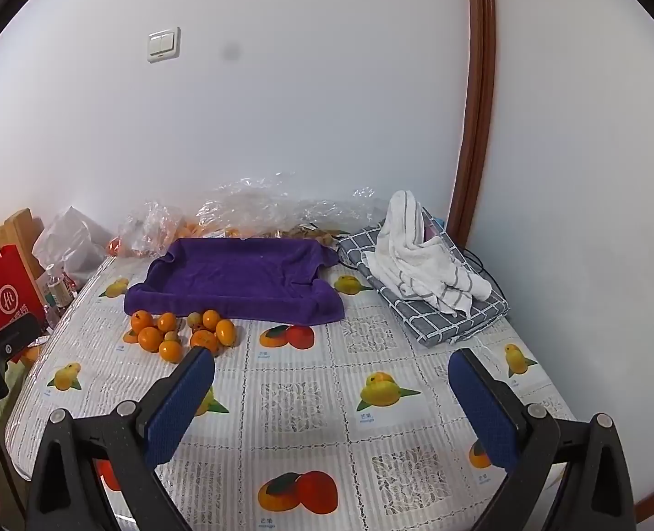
### Taking the surface at (169, 355) as the reference, how far behind it is the surface at (284, 48) in depth in centimeters? A rough figure will do. Tell me briefly.
Close to 16 cm.

### Estimate the distance that separates the surface at (261, 484) and the surface at (235, 316). Use centimeters. A rough figure will do. Tell me briefly.
Estimated: 27 cm.

### Estimate the true distance between the surface at (181, 164) and the surface at (317, 348). Use centimeters. A rough figure will do. Tell me briefly.
Best guess: 56 cm.

### Given the surface at (389, 314) and the surface at (261, 484), return the one closer to the camera. Tell me briefly.
The surface at (261, 484).

